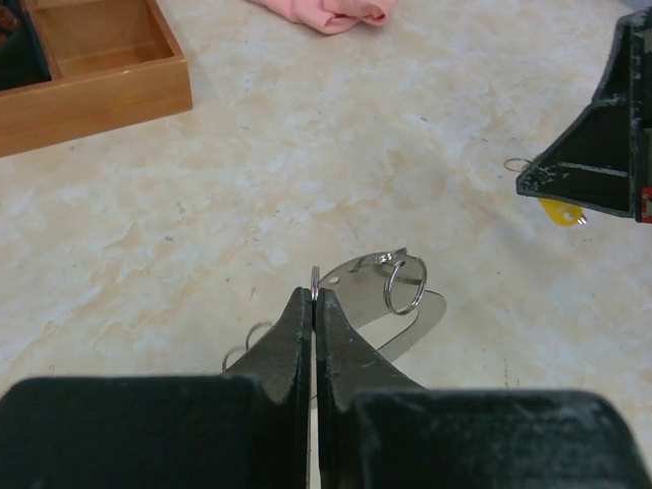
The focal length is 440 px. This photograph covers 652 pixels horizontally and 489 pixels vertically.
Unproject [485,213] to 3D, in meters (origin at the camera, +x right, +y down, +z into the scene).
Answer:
(0.124, -0.024, 0.346)

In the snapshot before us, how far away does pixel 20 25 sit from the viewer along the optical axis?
0.28 m

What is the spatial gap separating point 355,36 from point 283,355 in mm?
416

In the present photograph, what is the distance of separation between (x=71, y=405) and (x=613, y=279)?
0.38 meters

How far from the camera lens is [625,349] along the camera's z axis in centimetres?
30.3

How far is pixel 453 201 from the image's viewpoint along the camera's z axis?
34.8 cm

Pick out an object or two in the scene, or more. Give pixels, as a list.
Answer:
- keyring [401,312]

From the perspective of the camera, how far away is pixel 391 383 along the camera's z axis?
8.0 centimetres

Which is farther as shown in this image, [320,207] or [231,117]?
[231,117]

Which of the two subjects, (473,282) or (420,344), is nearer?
(420,344)

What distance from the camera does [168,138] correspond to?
1.107ft

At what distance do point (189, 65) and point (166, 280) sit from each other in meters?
0.21

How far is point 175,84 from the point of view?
32.8 centimetres

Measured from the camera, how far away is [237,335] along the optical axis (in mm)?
268

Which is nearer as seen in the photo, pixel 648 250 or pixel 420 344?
pixel 420 344

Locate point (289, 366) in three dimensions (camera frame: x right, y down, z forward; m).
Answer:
(-0.007, 0.024, 0.088)

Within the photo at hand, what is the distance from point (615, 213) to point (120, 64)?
0.38 m

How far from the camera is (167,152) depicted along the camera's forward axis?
0.33 m
